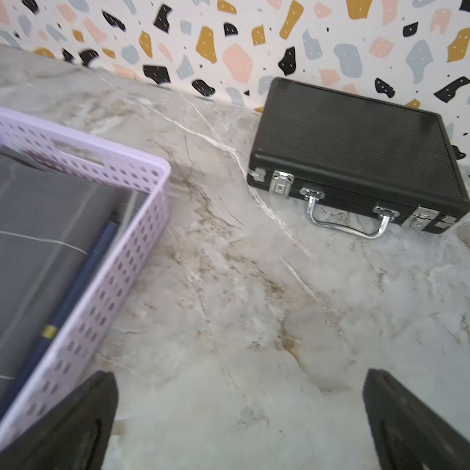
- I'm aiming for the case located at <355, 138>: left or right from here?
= right
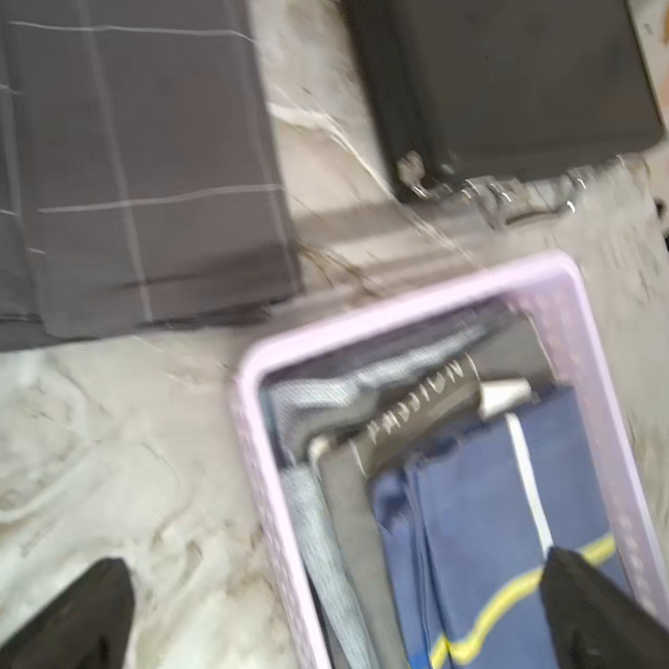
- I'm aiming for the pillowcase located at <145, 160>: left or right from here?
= left
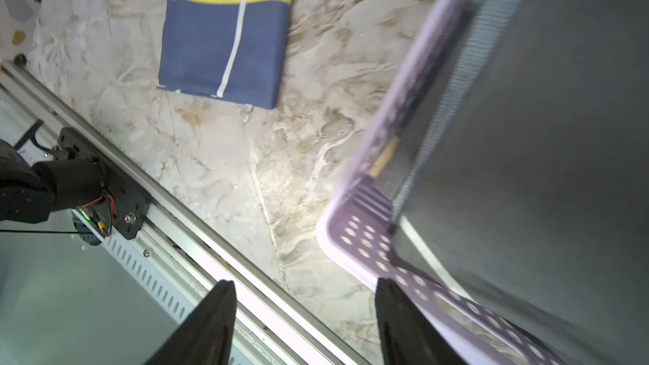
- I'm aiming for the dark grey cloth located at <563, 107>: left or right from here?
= right
